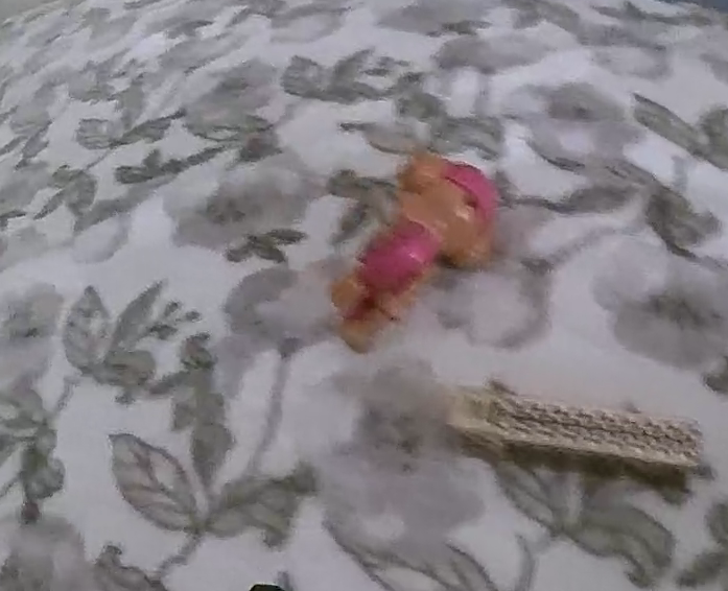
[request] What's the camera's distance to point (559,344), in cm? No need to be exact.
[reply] 23cm
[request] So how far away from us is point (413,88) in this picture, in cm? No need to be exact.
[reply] 35cm
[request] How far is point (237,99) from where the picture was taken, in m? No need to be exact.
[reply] 0.39m
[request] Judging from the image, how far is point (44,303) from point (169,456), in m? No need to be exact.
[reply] 0.13m
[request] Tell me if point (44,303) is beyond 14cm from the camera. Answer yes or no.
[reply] yes
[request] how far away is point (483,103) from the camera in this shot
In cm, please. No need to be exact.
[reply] 33cm
